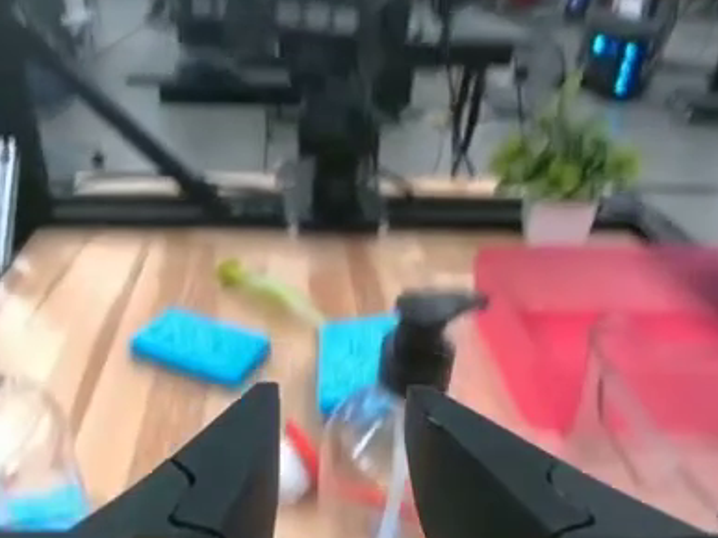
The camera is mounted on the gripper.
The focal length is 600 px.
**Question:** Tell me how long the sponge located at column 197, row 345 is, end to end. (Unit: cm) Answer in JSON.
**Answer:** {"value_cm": 10.8}

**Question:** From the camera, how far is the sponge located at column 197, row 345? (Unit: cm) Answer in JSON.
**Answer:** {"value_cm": 50.0}

